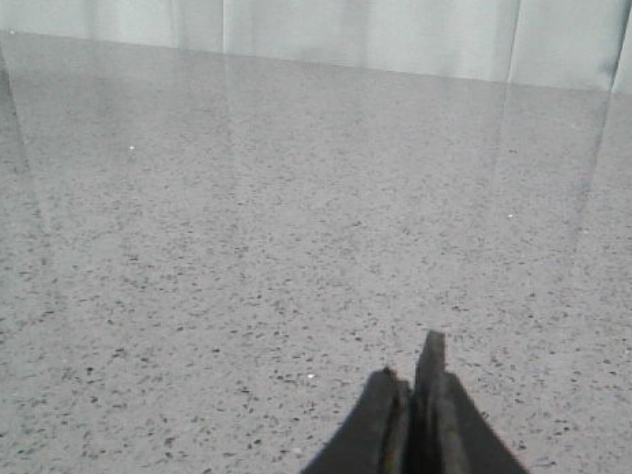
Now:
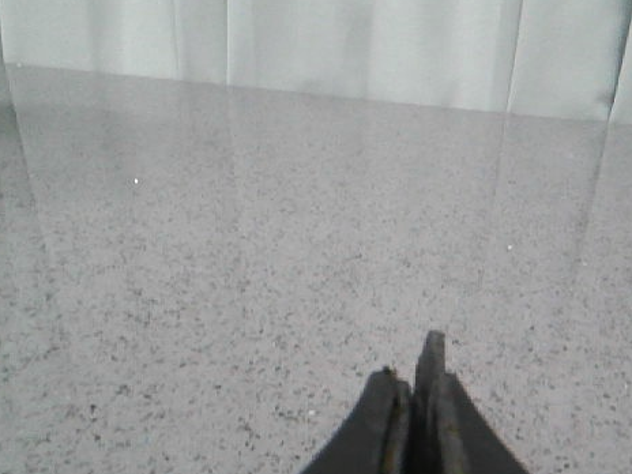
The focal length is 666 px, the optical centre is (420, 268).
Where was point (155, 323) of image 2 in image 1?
[153, 288]
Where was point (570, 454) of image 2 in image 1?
[569, 417]
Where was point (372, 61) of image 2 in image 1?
[371, 30]
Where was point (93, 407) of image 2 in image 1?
[90, 370]
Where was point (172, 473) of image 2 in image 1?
[170, 434]
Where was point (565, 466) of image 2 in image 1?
[565, 429]
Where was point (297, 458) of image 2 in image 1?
[296, 420]
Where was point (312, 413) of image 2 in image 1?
[311, 377]
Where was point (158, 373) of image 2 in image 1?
[156, 337]
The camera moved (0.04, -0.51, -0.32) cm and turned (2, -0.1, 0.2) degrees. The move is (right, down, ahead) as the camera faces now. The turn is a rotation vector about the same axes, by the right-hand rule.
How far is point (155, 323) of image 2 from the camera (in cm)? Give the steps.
Same point in image 1: (153, 288)
Lens distortion: small
Without the rotation = (153, 288) rotated by (-2, 0.1, -0.2) degrees = (154, 312)
Disparity in y = 312 - 323 = -11 px
Pixels from centre = 312 - 268 = 44 px
Depth = (focal length * move down - pixels from centre * move ahead) / disparity = (666 * (-0.51) - 44 * (-0.32)) / (-11) = (-339.66 - (-14.08)) / (-11) = -325.58 / (-11) = 29.6 cm
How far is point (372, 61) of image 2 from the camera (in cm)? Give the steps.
Same point in image 1: (371, 30)
Lens distortion: small
Without the rotation = (371, 30) rotated by (-2, 0.1, -0.2) degrees = (372, 56)
Disparity in y = 56 - 61 = -5 px, too small to triangulate
Estimated depth: about 74.6 cm
